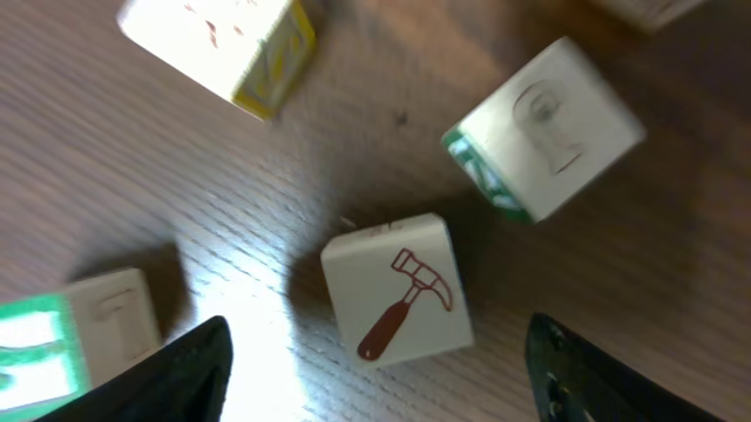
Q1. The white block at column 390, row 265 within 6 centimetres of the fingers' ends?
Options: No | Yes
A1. Yes

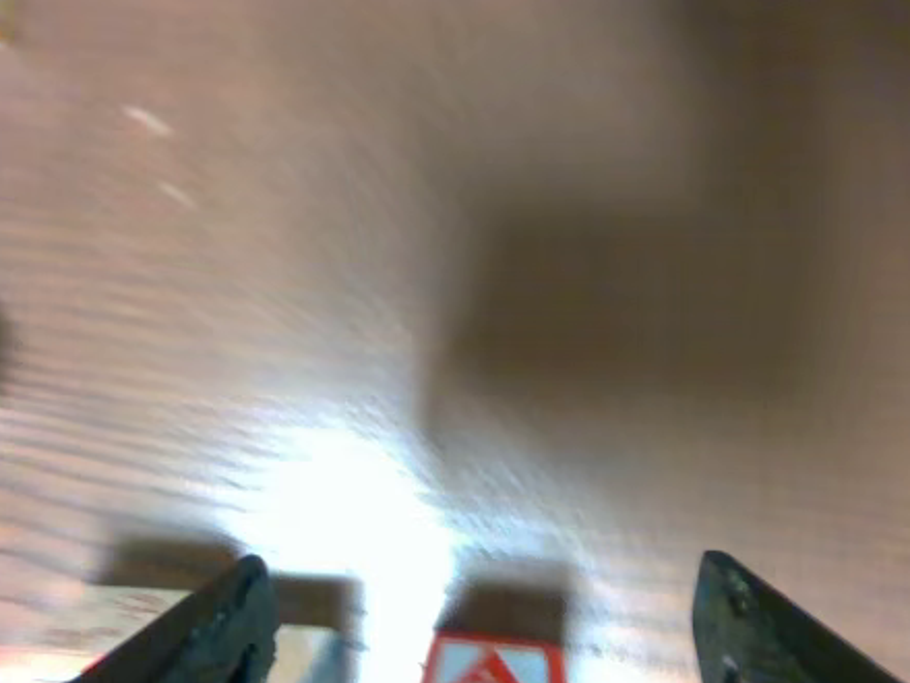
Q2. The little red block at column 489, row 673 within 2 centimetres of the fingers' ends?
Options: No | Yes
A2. No

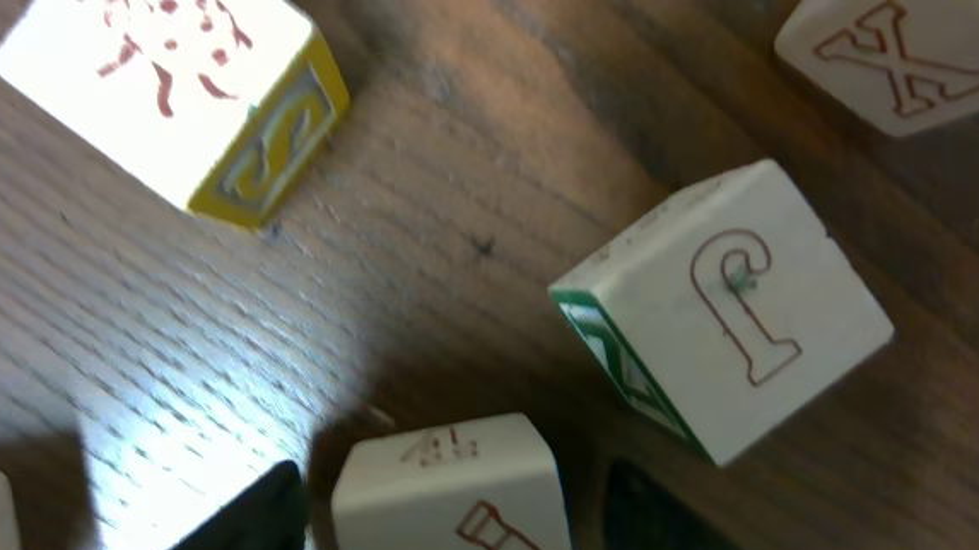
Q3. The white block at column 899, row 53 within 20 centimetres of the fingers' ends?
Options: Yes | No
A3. Yes

